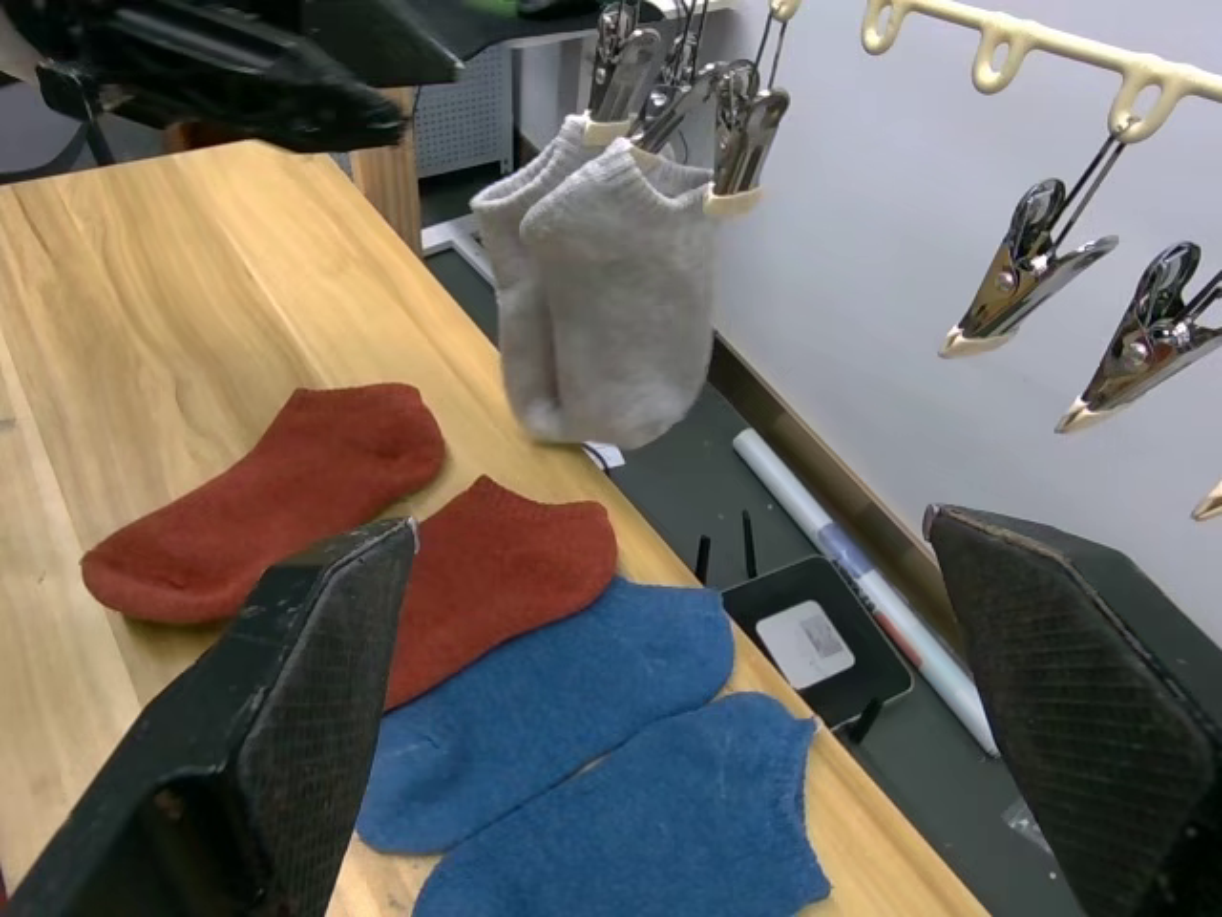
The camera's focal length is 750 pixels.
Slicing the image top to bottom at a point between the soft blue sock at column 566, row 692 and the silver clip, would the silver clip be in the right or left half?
right
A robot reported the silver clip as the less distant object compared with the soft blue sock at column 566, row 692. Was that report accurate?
yes
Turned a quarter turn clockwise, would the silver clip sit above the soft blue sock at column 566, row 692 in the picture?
no
